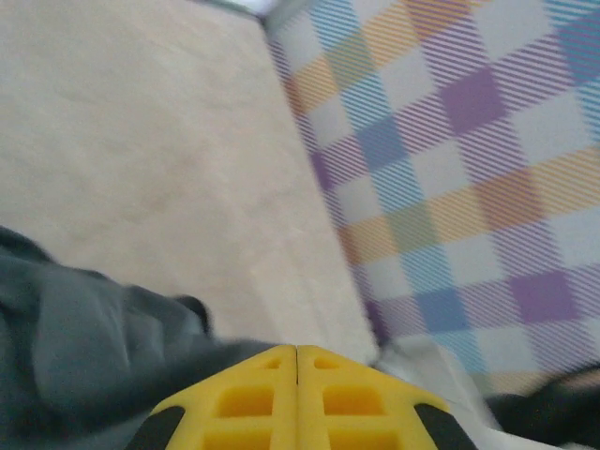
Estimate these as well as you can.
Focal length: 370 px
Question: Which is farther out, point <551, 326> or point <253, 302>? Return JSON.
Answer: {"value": "point <551, 326>"}

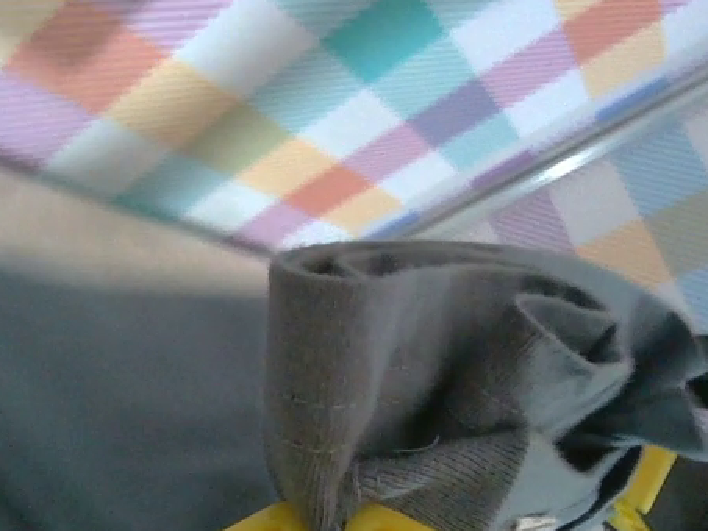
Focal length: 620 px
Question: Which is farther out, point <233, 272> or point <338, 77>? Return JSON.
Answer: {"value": "point <233, 272>"}

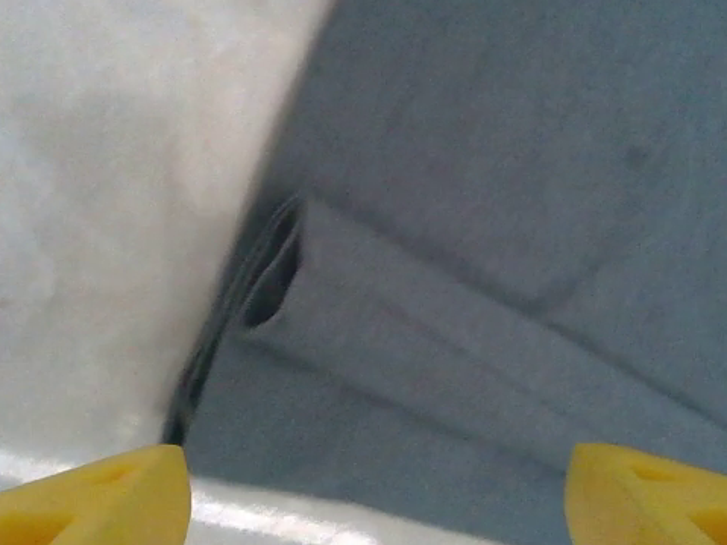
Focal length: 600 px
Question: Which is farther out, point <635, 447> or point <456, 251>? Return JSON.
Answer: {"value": "point <635, 447>"}

